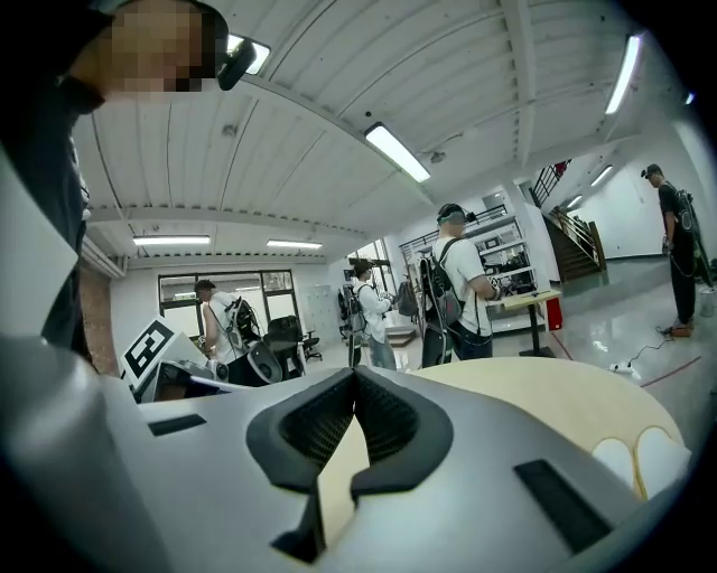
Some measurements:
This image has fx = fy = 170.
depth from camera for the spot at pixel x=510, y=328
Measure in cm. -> around 212.6 centimetres
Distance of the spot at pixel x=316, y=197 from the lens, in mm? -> around 2561 millimetres
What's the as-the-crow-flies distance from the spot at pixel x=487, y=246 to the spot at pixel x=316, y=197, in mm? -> around 2955 millimetres
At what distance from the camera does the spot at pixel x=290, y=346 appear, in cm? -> around 201.8 centimetres
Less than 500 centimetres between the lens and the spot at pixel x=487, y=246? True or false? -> true
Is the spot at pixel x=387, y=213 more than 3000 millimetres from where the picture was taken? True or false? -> true
